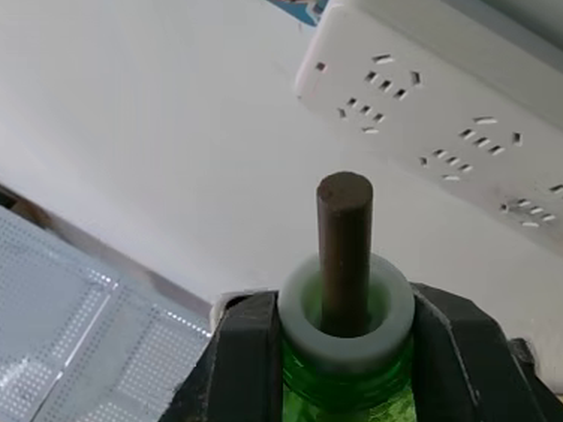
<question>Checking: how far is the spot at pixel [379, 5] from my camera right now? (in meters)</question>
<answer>0.192 meters</answer>
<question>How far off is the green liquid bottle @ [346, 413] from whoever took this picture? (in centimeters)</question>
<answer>9.1 centimeters</answer>
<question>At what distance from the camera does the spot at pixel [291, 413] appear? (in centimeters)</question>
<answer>9.3 centimeters</answer>
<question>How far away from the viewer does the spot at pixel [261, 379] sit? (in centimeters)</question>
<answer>6.9 centimeters</answer>
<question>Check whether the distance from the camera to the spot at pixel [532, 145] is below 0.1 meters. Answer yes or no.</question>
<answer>no</answer>
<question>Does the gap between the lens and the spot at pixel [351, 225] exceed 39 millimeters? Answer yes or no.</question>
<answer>yes</answer>
